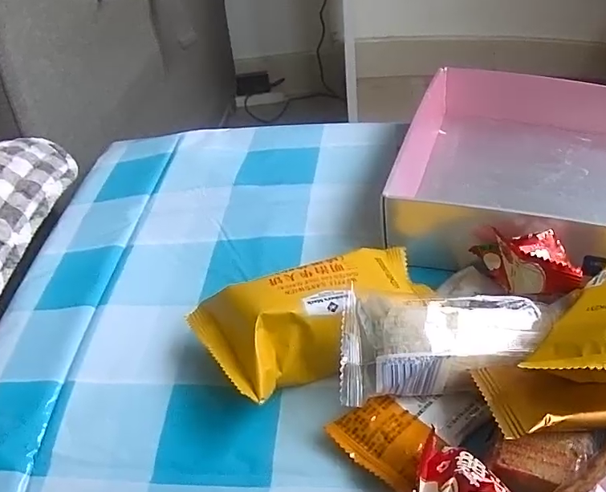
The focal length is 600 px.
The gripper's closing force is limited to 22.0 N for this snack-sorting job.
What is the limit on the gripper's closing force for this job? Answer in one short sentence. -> The closing force is limited to 22.0 N.
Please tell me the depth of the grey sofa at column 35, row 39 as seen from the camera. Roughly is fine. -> 47 cm
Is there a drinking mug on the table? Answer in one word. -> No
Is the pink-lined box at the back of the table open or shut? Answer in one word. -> Open
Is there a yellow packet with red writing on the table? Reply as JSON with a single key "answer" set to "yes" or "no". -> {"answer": "yes"}
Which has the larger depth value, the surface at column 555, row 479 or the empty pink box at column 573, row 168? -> the empty pink box at column 573, row 168
